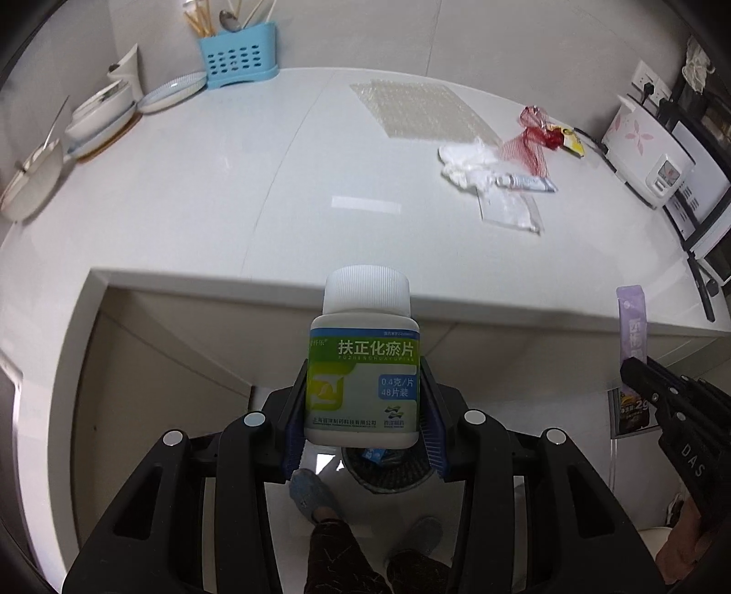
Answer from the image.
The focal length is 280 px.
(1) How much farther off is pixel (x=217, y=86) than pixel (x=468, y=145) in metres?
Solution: around 0.120 m
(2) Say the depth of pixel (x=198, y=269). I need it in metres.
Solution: around 0.207 m
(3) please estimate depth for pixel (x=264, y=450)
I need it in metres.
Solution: around 0.067 m
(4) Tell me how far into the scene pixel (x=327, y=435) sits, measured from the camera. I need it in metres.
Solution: around 0.085 m
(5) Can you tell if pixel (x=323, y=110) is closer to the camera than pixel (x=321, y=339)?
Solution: no
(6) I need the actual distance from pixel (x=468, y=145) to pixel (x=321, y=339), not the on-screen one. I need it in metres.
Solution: around 0.312 m
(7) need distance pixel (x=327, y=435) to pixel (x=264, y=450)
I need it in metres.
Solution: around 0.024 m
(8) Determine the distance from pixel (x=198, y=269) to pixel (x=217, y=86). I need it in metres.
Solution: around 0.503 m
